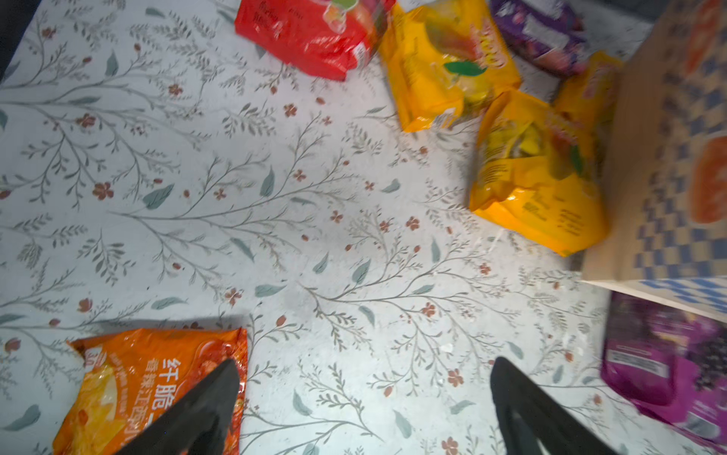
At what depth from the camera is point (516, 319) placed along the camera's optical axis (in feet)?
1.022

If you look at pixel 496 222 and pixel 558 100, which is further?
pixel 558 100

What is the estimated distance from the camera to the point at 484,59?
324mm

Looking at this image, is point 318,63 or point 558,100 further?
point 558,100

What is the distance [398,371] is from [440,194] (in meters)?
0.201

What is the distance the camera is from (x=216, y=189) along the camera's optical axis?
278mm

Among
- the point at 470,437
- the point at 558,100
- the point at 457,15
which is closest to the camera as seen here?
the point at 470,437

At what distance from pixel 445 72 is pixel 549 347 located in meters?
0.336

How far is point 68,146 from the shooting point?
0.852ft

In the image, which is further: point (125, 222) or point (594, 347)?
point (594, 347)

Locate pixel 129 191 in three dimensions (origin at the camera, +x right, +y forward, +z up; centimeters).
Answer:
(-24.1, 26.2, 3.5)

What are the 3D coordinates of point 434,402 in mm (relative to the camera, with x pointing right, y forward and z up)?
(77, 276, -176)

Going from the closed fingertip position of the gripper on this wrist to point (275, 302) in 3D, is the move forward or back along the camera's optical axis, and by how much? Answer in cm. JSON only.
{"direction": "forward", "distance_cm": 17.3}

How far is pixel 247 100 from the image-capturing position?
304mm

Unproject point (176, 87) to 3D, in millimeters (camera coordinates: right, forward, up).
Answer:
(-215, 291, 151)

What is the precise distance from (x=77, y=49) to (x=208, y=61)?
131 mm

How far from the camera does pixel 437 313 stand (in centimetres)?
29.6

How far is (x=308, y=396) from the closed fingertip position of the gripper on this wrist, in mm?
202

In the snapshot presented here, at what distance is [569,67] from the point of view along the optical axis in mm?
342

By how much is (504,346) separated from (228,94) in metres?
0.429

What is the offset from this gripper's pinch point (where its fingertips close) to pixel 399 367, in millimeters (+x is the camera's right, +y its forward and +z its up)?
(40, 182, -91)

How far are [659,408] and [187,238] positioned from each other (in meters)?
0.509

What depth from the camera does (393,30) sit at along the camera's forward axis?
0.976ft

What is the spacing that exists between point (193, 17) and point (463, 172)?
1.256 feet

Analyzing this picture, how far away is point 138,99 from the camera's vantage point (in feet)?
0.922

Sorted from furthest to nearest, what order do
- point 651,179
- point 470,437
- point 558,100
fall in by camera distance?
point 558,100, point 470,437, point 651,179

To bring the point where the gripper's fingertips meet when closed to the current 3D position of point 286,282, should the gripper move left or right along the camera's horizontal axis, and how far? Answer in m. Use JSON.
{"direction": "left", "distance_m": 0.082}
